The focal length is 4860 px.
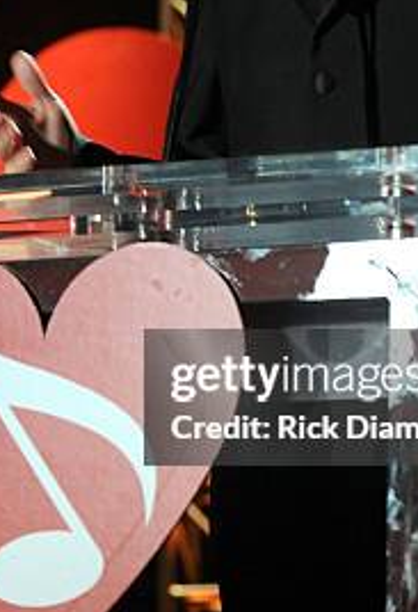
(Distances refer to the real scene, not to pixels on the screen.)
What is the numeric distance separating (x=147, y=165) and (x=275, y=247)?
0.16m

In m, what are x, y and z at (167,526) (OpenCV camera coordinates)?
(-0.03, 0.18, 3.96)

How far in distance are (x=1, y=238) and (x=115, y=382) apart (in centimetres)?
26

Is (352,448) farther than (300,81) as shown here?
No

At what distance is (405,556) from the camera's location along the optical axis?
145 inches

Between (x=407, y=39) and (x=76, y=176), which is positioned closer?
(x=76, y=176)

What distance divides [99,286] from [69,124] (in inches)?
47.0

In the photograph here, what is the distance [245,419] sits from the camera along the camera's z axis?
387 cm

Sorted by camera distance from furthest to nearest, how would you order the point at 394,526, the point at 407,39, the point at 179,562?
1. the point at 179,562
2. the point at 407,39
3. the point at 394,526

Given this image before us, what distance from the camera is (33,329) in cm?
401

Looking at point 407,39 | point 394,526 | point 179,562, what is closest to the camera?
point 394,526

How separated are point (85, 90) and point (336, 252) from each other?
20.0 ft

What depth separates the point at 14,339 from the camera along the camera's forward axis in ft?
13.2

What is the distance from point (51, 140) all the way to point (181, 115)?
0.34m

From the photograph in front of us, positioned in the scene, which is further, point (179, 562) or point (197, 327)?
point (179, 562)

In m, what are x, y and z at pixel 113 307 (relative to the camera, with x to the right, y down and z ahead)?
(-0.08, 0.00, 3.94)

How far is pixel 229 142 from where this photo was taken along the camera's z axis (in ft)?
17.3

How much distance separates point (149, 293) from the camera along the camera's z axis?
390cm

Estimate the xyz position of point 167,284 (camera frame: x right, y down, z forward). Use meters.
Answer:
(-0.03, -0.02, 3.90)

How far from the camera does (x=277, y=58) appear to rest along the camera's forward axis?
16.9 feet

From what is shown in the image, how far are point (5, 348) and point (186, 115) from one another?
144 cm

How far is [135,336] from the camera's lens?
3.89 metres

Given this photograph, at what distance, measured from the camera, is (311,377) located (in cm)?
387
